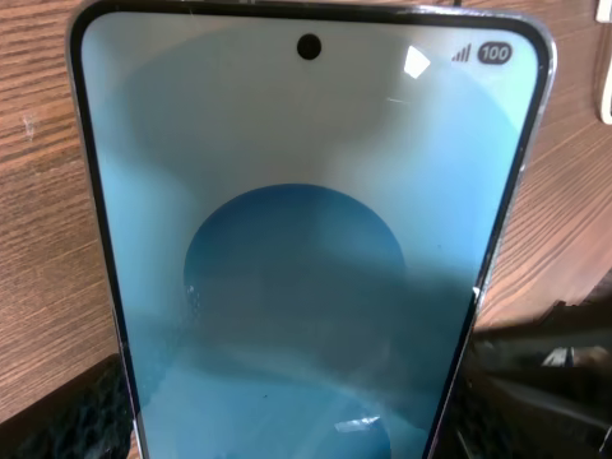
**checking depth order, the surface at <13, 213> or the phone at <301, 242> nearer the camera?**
The phone at <301, 242>

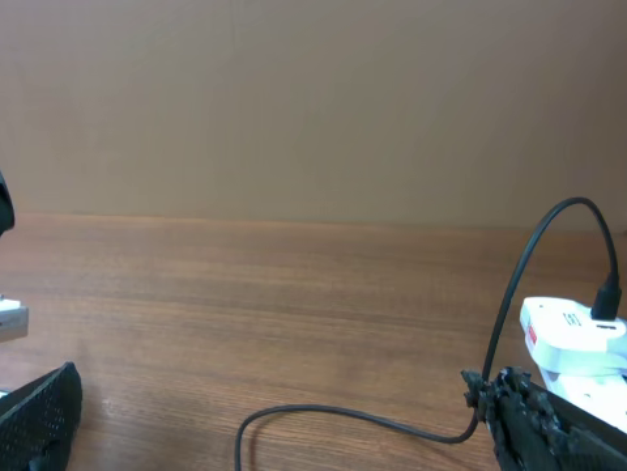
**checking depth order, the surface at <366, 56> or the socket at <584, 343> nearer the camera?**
The socket at <584, 343>

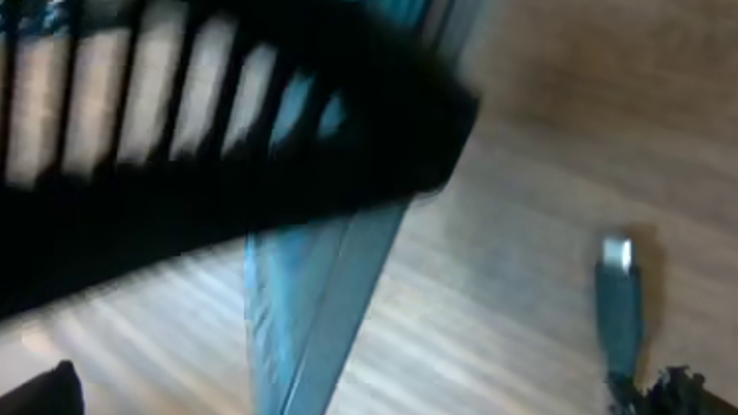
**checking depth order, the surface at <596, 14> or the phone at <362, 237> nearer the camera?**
The phone at <362, 237>

